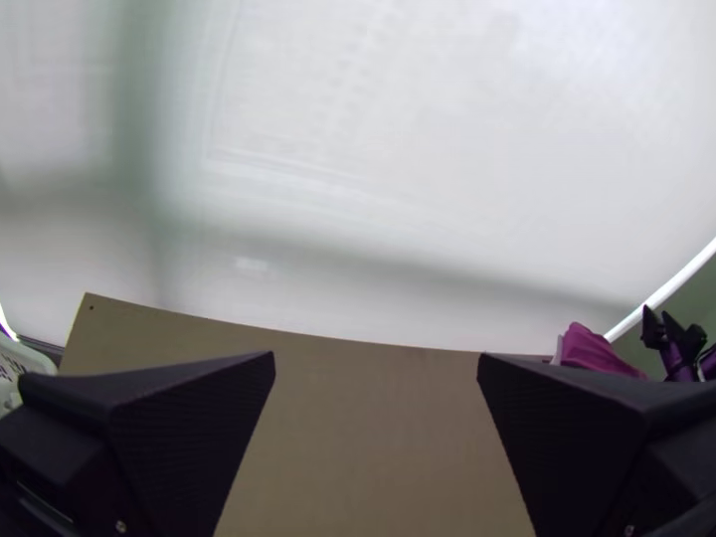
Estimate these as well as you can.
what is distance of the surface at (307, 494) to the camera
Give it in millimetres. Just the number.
386
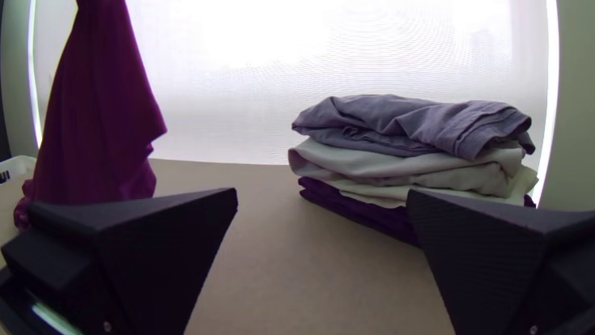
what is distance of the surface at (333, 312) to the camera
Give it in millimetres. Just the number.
228
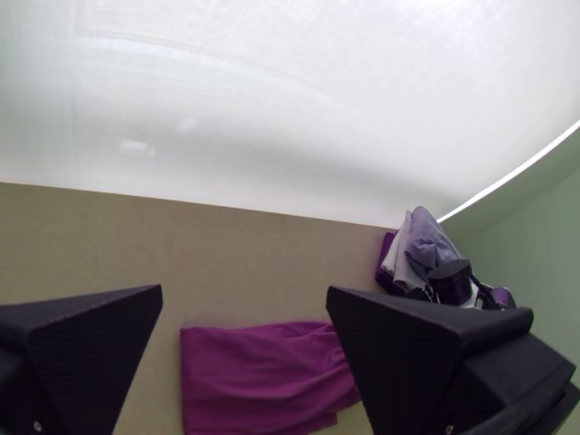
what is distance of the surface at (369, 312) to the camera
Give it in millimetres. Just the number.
80
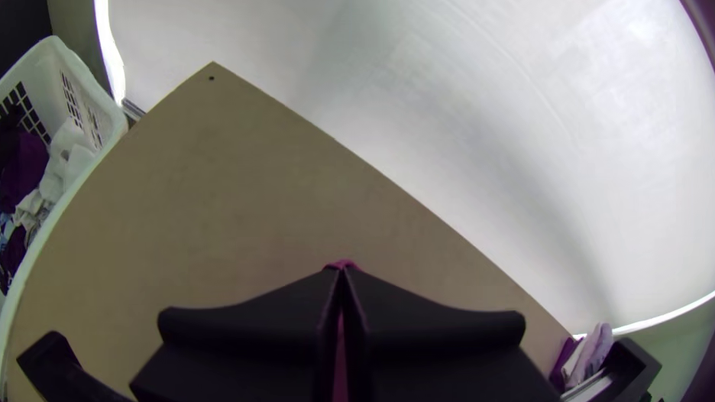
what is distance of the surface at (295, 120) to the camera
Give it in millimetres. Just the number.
288
